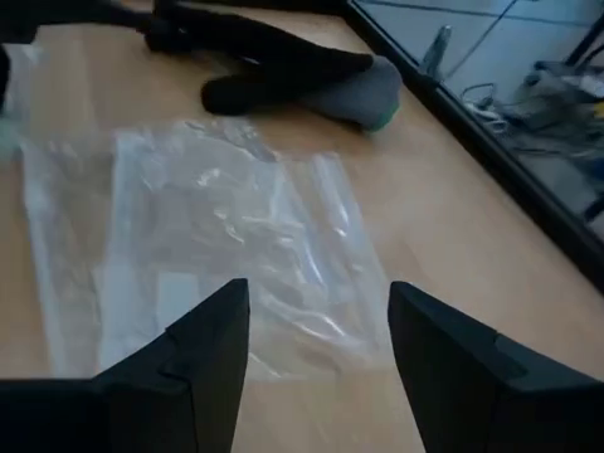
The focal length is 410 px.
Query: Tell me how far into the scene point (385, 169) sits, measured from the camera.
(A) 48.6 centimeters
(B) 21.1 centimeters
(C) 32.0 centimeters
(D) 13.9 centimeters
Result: C
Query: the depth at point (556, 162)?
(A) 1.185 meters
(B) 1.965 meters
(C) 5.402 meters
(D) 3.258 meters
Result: B
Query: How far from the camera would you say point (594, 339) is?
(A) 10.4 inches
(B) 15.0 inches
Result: A
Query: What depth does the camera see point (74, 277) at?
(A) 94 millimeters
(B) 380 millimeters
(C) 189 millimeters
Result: C
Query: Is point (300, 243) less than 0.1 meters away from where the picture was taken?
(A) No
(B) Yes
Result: A
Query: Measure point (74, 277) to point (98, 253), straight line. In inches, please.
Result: 0.7 inches
